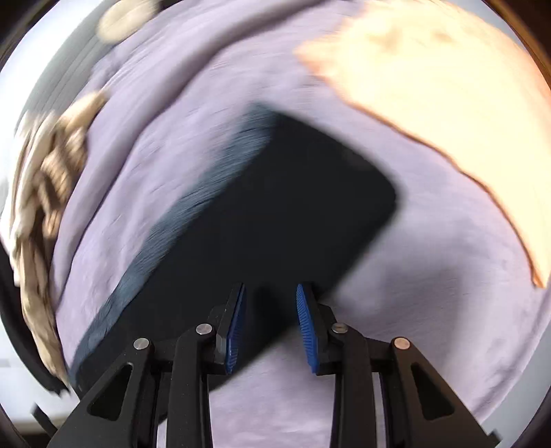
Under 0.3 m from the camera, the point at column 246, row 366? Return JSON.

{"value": true}

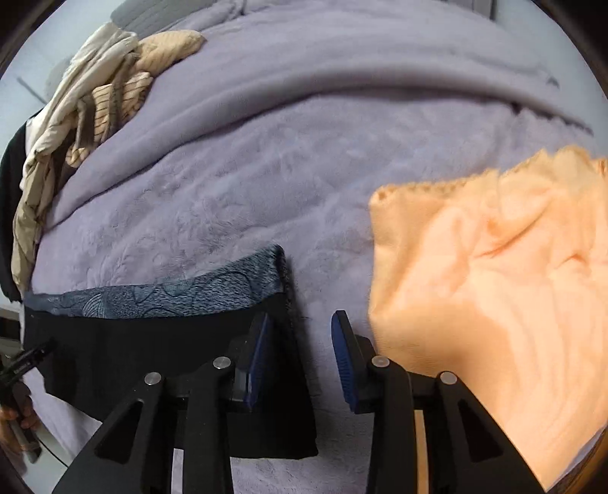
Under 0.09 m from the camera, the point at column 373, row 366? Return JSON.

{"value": true}

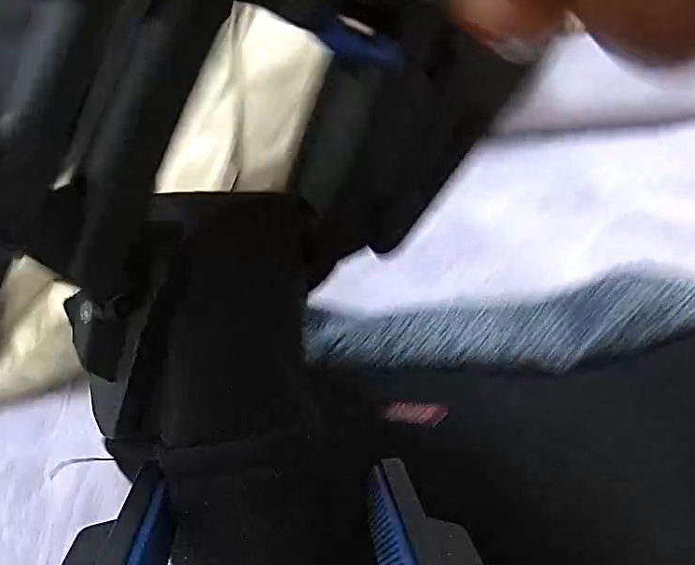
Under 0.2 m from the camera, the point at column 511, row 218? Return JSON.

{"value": false}

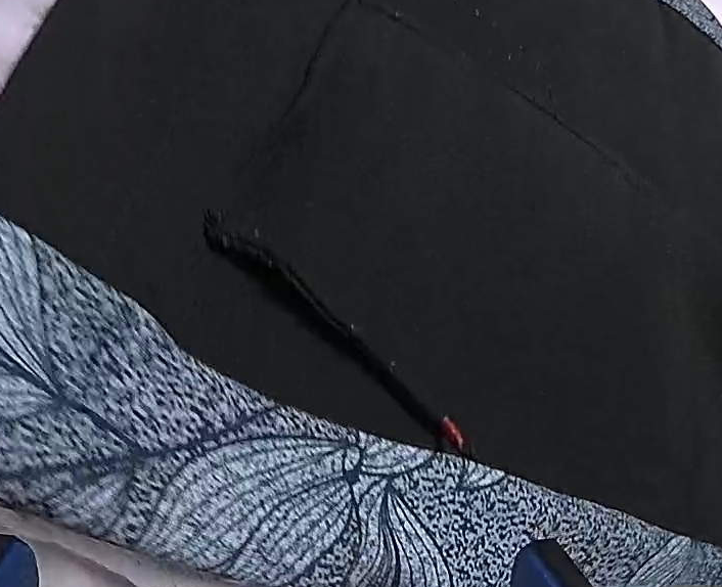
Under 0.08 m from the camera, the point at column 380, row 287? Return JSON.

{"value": false}

